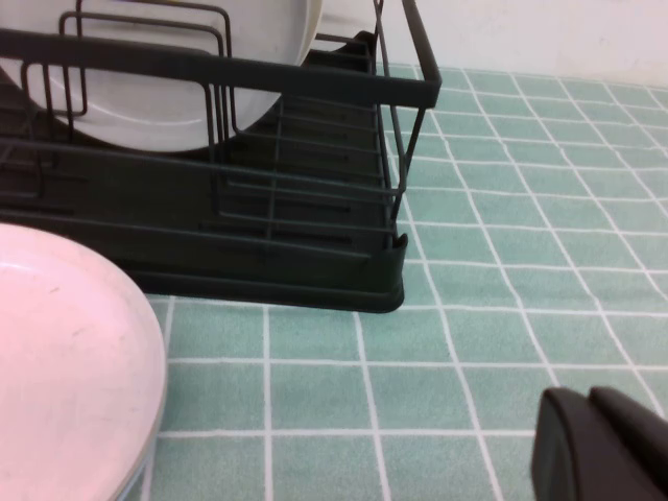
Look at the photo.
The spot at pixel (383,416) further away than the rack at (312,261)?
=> No
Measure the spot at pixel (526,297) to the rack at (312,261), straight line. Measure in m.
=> ~0.132 m
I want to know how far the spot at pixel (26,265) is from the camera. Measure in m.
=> ~0.306 m
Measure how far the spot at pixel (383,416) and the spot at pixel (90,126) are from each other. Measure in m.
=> ~0.266 m
